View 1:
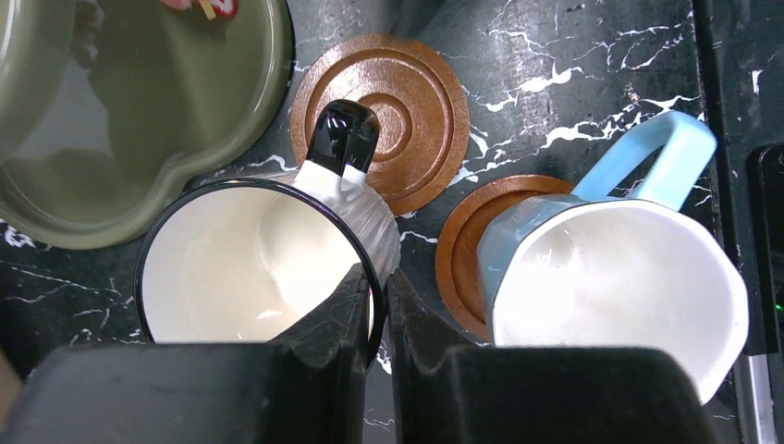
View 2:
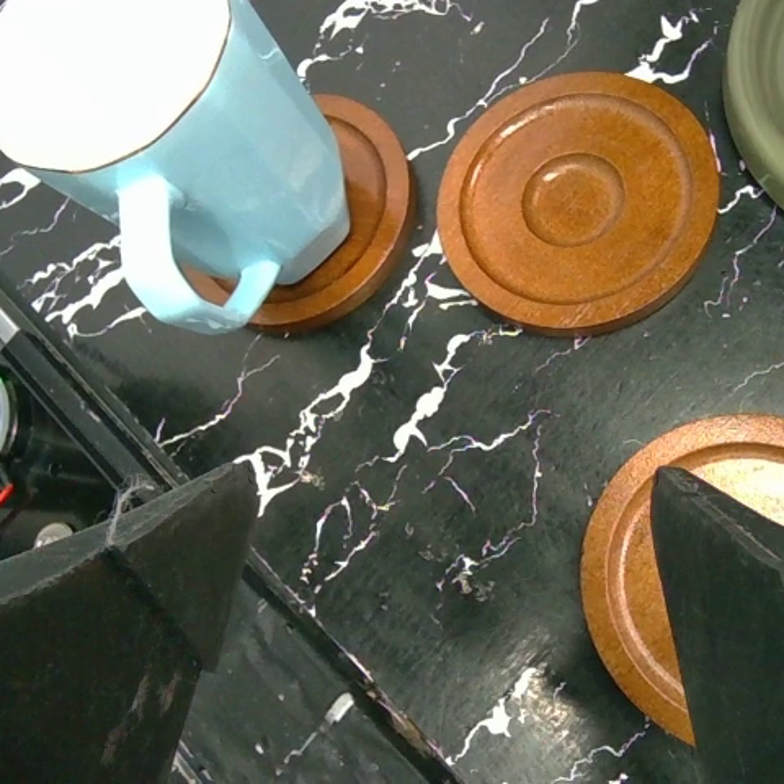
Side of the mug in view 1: right.
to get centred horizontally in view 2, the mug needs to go right.
